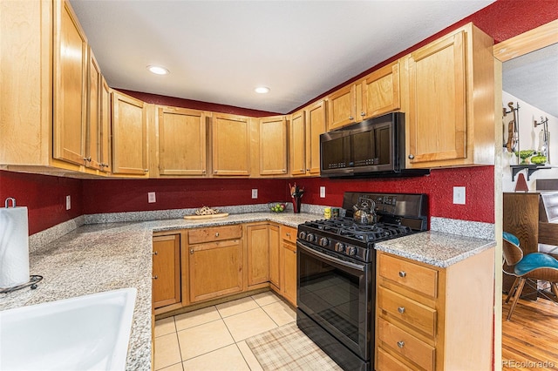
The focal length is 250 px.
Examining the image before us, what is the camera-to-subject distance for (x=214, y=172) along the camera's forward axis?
308cm

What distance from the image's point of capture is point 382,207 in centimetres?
227

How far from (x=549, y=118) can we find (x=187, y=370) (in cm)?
607

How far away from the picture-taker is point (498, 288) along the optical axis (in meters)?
1.68

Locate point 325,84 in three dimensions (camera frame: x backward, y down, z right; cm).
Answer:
(-283, -114, 53)

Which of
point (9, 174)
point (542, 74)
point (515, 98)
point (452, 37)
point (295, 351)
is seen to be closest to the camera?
point (9, 174)

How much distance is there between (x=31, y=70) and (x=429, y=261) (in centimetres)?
199

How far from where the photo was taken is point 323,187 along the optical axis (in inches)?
127

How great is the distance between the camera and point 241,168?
3.24 m

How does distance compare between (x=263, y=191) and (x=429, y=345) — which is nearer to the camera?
(x=429, y=345)

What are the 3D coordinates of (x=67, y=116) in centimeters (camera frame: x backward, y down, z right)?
(-113, -31, -96)

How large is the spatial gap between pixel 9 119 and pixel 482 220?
257cm

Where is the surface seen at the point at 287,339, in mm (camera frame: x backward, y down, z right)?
(-2170, 1341, 72)

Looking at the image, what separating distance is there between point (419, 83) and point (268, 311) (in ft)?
8.23

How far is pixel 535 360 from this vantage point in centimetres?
190

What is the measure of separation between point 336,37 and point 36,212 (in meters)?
2.42

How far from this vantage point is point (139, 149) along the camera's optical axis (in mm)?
2582

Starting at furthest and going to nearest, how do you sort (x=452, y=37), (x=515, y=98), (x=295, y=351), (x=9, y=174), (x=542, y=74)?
(x=515, y=98) → (x=542, y=74) → (x=295, y=351) → (x=452, y=37) → (x=9, y=174)

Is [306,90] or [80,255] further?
[306,90]

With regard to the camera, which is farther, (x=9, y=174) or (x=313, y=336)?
(x=313, y=336)

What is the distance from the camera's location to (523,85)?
9.46 ft

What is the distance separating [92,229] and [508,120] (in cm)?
496

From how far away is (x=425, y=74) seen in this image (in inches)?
68.6
